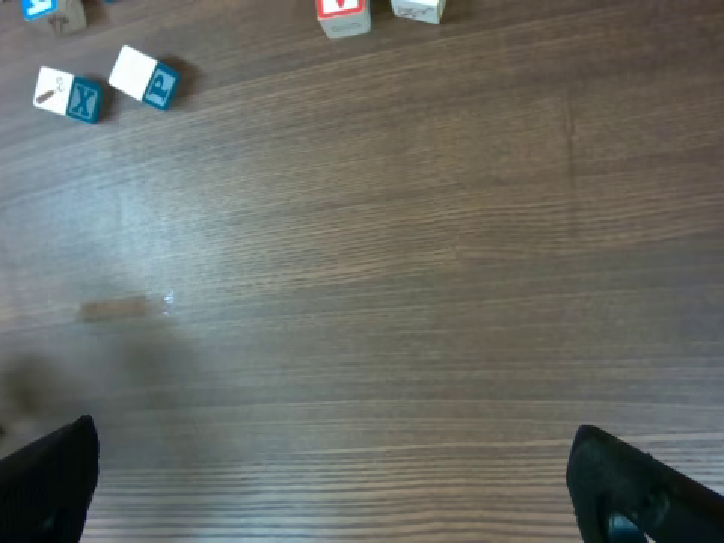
Input: Between the spot at pixel 254,329 and the spot at pixel 634,92, how far is it (cm)?
Output: 29.1
Input: Between the spot at pixel 128,439 and the spot at pixel 296,162, how far is it (cm)?
Output: 25.6
Input: Between the spot at pixel 623,420 and the spot at pixel 510,231, how far is it (cm)?
Output: 13.7
Input: In this picture, how far from the camera is the spot at pixel 296,162 (cm)?
Output: 34.3
